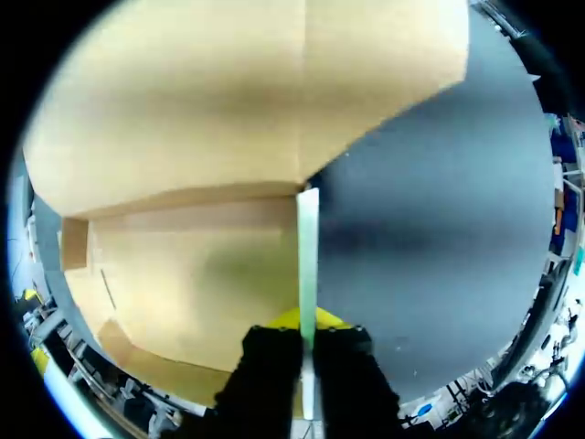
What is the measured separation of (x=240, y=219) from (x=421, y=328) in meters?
0.16

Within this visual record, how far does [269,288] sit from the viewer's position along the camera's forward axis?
10.7cm

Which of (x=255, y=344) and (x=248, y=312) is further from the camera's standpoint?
(x=248, y=312)

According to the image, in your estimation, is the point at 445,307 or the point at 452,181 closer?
the point at 452,181

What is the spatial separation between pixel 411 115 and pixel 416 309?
133 millimetres

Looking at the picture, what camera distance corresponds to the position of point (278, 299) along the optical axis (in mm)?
107

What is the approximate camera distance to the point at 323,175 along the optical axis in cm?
9.5

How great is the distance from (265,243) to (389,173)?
0.261 feet

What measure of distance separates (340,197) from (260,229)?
0.153ft

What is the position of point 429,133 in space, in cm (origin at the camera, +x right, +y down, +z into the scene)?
(7.8, -6.3, 8.9)

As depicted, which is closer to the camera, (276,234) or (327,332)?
(327,332)

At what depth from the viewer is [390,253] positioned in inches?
4.17

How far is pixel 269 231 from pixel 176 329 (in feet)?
0.37

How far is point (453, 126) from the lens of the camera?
87mm

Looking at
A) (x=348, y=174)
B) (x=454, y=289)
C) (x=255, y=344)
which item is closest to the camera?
(x=255, y=344)

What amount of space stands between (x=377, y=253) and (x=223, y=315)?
0.347ft

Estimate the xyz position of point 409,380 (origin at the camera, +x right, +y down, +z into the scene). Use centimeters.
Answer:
(11.7, 16.2, 14.4)

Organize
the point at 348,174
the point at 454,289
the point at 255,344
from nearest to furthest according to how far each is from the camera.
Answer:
the point at 255,344, the point at 348,174, the point at 454,289

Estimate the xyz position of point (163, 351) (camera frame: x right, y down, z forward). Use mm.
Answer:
(-132, 109, 116)

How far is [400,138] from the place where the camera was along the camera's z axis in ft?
0.30

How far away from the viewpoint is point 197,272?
4.25 inches

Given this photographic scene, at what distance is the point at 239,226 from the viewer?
0.10 m

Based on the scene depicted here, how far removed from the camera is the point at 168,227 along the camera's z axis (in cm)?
10.3
